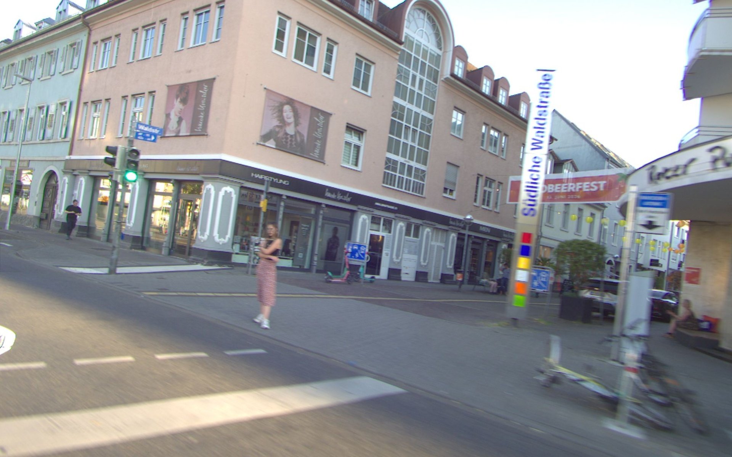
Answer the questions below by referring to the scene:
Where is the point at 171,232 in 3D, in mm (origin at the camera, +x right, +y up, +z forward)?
(-7945, 249, 15242)

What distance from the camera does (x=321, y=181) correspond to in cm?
1620

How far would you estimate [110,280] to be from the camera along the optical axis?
8625 millimetres

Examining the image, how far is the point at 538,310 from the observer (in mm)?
14763

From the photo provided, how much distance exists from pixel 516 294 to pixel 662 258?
162 ft

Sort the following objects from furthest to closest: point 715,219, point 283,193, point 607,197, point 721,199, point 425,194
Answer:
point 425,194 → point 607,197 → point 283,193 → point 715,219 → point 721,199

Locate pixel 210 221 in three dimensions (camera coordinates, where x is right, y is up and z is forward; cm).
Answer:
(-569, 61, 1360)

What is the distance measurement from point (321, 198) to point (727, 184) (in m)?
12.7

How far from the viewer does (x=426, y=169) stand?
20470 mm

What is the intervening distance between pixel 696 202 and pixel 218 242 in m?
14.3

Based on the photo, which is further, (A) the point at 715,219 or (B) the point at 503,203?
(B) the point at 503,203

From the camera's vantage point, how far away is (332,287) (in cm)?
1263

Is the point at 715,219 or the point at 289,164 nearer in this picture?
the point at 715,219

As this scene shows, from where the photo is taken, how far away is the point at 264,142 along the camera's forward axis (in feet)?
47.9

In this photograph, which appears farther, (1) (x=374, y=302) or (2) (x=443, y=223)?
(2) (x=443, y=223)

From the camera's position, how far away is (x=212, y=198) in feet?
44.6

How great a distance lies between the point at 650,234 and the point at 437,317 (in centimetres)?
465

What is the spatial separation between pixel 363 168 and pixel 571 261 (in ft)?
31.2

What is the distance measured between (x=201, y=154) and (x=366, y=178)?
23.6 feet

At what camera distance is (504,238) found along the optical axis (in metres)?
25.1

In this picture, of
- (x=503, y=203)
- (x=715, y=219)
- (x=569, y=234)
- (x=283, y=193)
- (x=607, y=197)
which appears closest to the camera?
(x=715, y=219)

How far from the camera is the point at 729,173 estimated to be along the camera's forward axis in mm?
7151

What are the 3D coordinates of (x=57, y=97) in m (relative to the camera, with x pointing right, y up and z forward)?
(-17.73, 7.78, 21.49)
